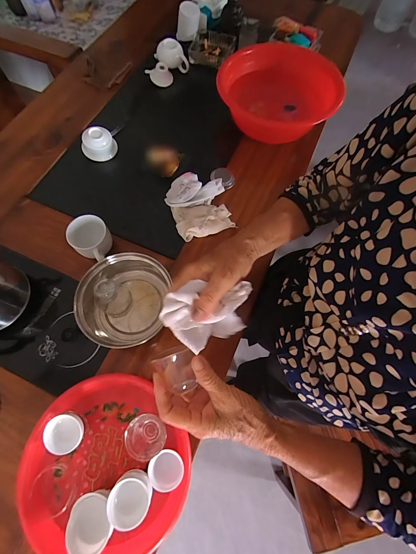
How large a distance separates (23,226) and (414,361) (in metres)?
0.70

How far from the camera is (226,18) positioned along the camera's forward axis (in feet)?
2.58

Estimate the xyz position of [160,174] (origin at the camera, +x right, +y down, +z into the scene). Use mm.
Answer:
(-117, -252, 630)

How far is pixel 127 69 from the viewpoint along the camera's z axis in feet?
2.40

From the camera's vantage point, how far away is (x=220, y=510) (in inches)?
38.84

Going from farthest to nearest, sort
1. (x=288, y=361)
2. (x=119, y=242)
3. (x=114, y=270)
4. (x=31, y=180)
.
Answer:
(x=31, y=180) > (x=119, y=242) > (x=114, y=270) > (x=288, y=361)

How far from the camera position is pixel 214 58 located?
0.78 m

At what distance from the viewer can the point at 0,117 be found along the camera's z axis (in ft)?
3.73

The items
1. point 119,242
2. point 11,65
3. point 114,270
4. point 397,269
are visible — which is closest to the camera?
point 397,269

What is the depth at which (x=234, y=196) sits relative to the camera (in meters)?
0.61

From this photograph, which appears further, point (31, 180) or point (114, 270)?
point (31, 180)

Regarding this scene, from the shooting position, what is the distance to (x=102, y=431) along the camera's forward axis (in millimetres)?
433

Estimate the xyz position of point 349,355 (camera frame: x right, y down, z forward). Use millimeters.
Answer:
(160, 89, 291)

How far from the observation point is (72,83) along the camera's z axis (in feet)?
2.29

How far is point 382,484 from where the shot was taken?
0.827 ft

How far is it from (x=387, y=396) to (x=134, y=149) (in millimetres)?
720

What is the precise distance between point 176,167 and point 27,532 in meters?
0.70

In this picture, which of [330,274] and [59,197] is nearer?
[330,274]

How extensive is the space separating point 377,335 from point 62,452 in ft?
1.51

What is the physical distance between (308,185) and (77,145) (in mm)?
596

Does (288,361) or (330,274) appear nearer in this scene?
(330,274)

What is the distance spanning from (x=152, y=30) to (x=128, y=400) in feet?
3.75

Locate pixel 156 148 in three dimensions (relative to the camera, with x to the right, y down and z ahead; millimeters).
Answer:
(-124, -308, 615)
